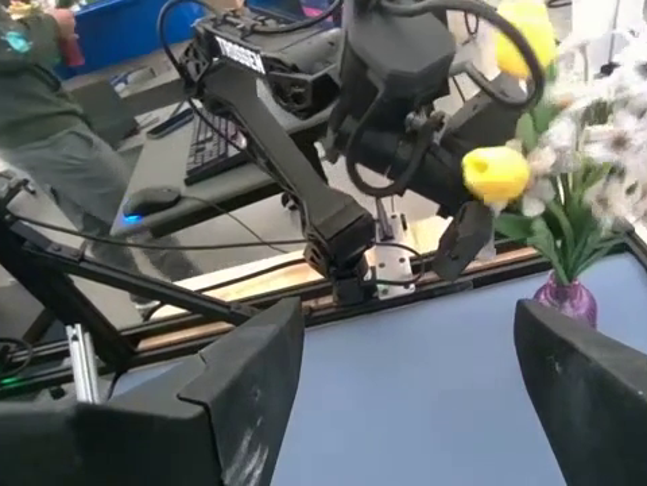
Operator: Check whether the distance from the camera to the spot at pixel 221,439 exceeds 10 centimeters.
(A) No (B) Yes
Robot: A
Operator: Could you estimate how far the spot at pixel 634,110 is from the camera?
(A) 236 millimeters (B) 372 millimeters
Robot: A
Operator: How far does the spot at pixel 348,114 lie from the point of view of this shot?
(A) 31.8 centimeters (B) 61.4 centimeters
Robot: A
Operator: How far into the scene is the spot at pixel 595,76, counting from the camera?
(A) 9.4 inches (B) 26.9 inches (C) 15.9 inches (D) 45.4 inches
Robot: A
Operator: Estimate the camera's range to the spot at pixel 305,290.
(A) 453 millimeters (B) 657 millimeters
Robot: B
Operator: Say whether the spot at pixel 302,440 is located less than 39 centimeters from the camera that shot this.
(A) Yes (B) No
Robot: B
